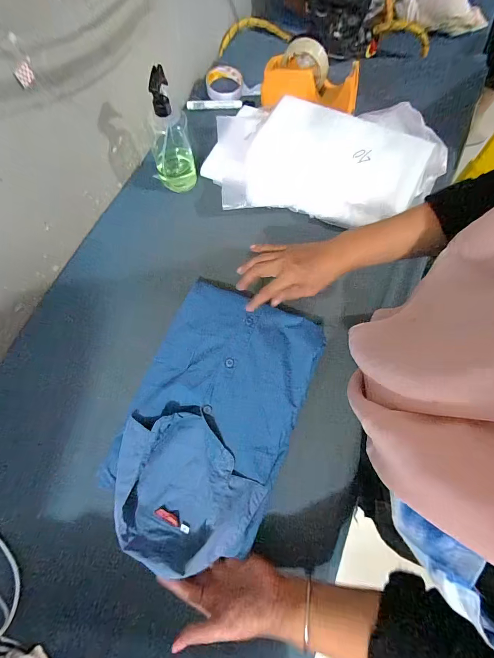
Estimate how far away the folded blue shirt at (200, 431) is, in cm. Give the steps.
Edges: (246, 297), (147, 568)
Real size ≈ 41.2 cm
Size in the image = sqrt((246 - 147)^2 + (568 - 297)^2) = 289 px
Focal length ≈ 310 px
Depth = focal length * real size / size in the image = 310 * 41.2 / 289 = 44.2 cm
